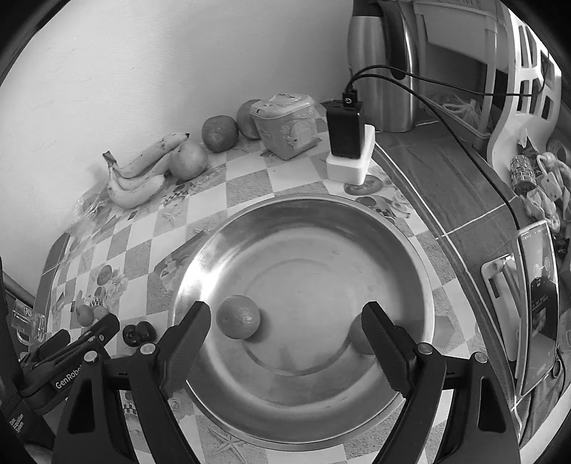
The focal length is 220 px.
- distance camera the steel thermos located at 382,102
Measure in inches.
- 11.2 inches.
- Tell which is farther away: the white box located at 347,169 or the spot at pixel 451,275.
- The white box located at 347,169.
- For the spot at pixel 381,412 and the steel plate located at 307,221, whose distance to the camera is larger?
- The steel plate located at 307,221.
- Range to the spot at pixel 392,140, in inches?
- 11.7 inches.
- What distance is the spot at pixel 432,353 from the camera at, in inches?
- 2.5 inches.
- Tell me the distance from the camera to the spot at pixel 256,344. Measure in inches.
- 7.3 inches.
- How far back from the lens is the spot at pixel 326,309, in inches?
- 7.5 inches.
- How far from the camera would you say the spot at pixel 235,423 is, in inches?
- 4.9 inches.
